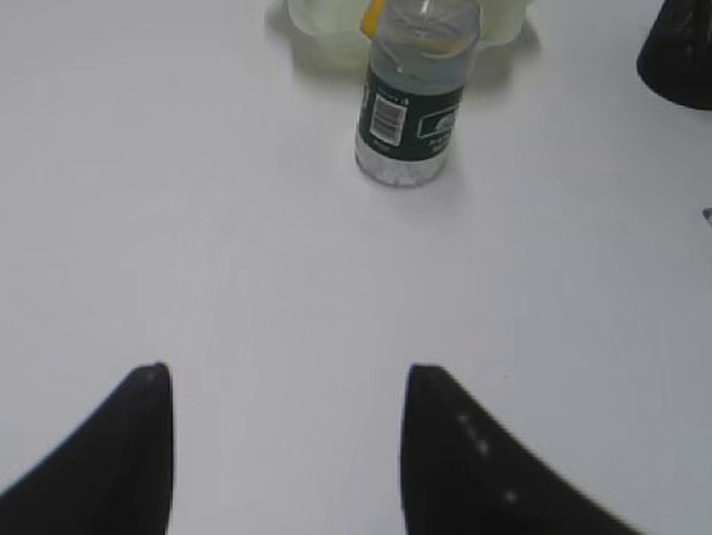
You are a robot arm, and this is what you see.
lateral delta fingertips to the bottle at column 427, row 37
Should be 79 mm right.
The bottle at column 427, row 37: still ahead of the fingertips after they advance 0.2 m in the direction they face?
Yes.
